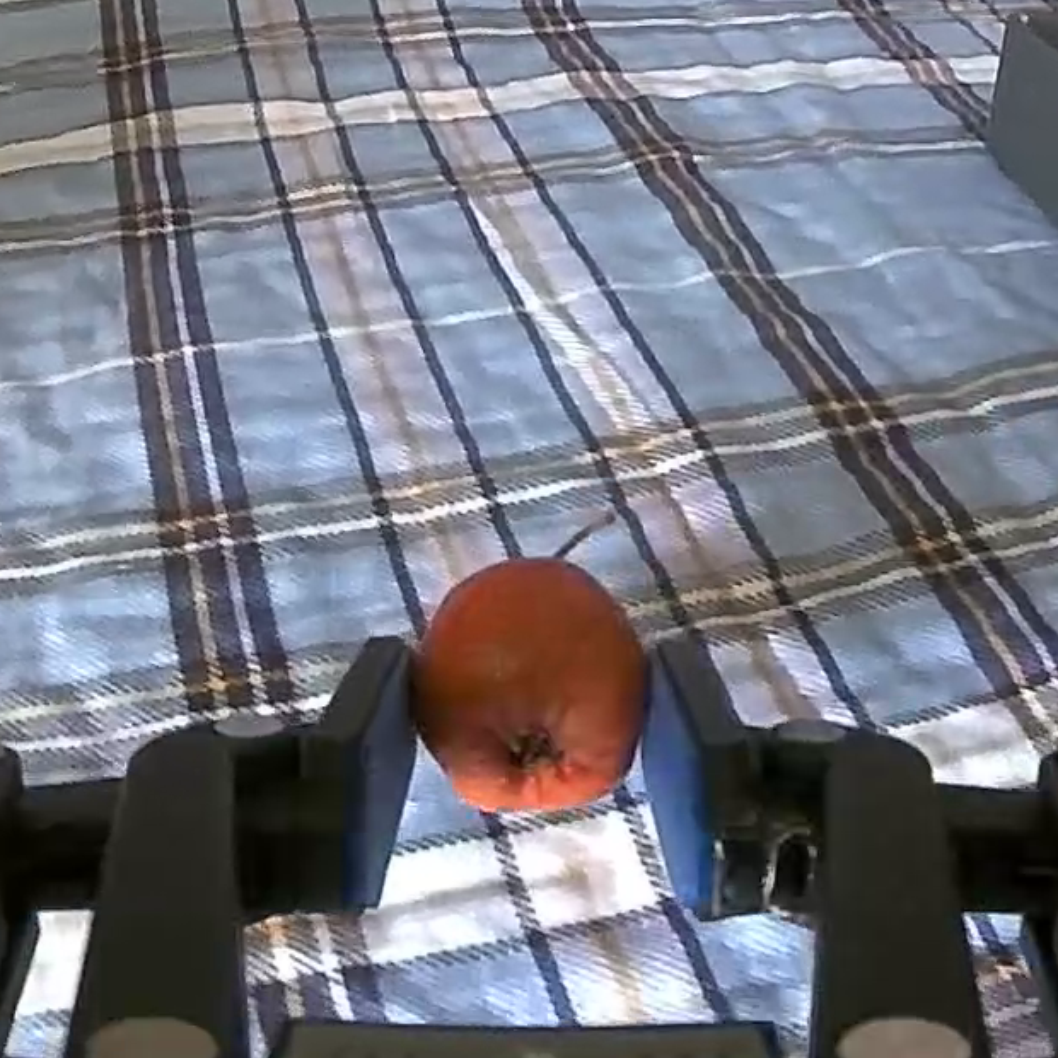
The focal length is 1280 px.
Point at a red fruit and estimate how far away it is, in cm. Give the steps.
Position in the image: (529, 678)
Opposite edges: (529, 558), (529, 809)
Size in the image = 809 - 558 = 251 px
Actual size ≈ 3.0 cm
Distance = focal length × actual size / size in the image = 1280 × 3.0 / 251 = 15.3 cm
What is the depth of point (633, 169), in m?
0.313
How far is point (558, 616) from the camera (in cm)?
14.6
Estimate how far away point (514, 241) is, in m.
0.287
